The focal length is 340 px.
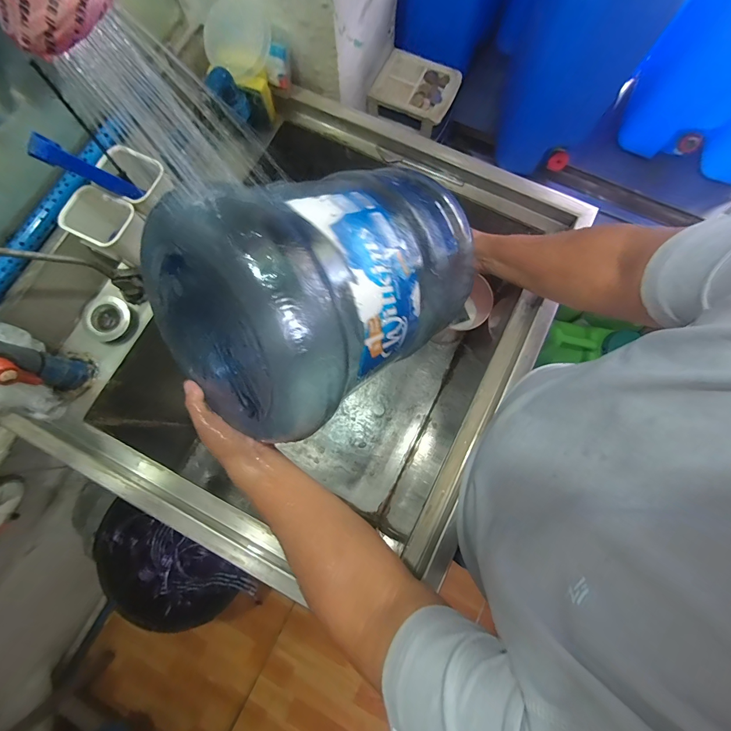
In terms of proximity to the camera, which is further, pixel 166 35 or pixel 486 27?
pixel 486 27

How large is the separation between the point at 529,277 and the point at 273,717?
5.040 ft

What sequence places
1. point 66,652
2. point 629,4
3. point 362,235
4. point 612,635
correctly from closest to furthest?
1. point 612,635
2. point 362,235
3. point 629,4
4. point 66,652

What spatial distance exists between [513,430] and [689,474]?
192 millimetres

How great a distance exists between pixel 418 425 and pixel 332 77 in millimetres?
738

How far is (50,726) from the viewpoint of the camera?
3.136 feet

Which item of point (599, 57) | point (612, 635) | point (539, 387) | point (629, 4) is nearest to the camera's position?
point (612, 635)

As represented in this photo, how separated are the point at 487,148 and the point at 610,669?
40.41 inches

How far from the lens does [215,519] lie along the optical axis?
1.564 feet

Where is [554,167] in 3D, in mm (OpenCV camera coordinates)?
(432, -453, 775)

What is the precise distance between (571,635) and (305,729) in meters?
1.414

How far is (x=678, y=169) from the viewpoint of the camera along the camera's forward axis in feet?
2.690

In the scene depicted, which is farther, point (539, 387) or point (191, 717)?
point (191, 717)

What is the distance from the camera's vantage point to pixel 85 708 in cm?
100.8

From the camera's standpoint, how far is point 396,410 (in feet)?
2.907

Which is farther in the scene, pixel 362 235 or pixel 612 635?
pixel 362 235

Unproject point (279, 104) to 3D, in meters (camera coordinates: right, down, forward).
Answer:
(-0.157, -0.475, 0.616)

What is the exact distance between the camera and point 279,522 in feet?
1.188

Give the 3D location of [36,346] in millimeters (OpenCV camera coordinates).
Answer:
(-468, -27, 483)

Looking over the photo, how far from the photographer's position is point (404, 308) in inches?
14.51

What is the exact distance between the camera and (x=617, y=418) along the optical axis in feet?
0.871

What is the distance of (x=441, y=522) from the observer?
0.467m

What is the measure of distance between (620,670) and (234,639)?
1466mm
